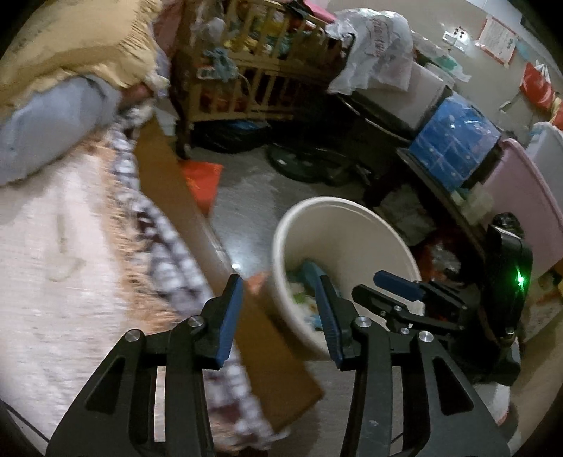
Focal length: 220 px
How much is the distance from point [315, 177] to point [235, 234], in mm? Roughly is fine.
Answer:
573 millimeters
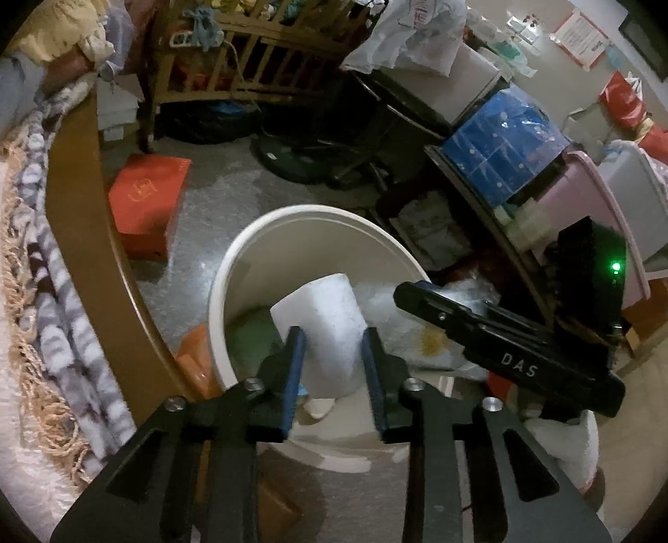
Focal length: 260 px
How much is the distance from point [375, 333] to point [123, 235], in mm? Roughly is fine.
Answer:
634 millimeters
